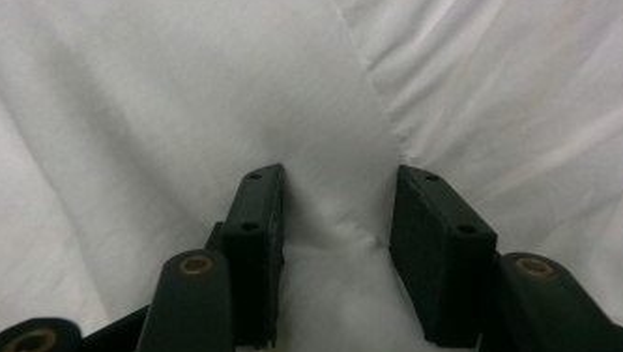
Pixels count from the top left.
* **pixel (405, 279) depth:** 9.7 cm
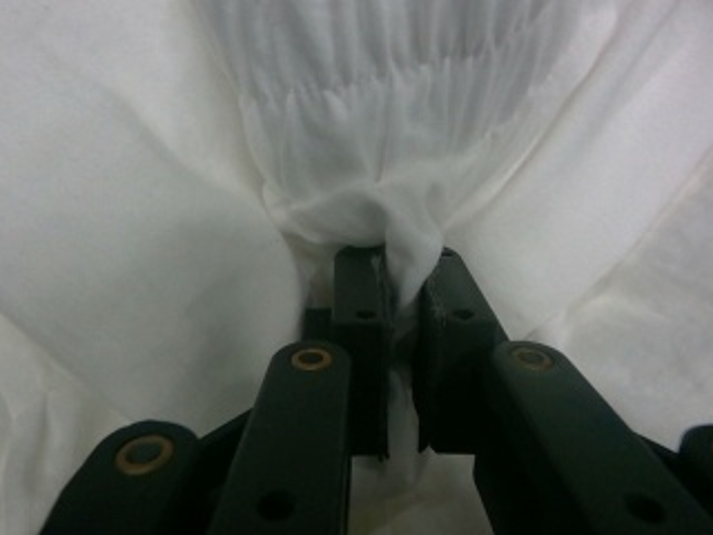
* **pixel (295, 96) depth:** 10.1 cm
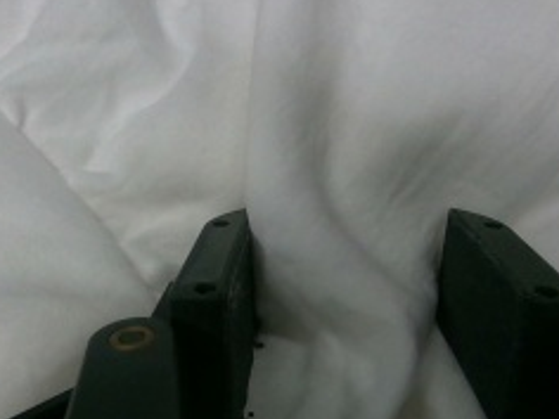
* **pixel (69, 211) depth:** 12.4 cm
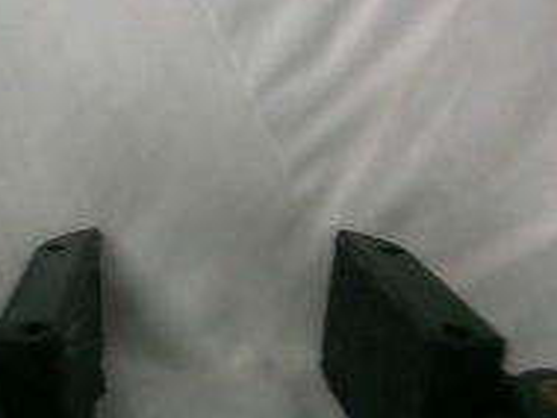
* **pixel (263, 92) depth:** 16.3 cm
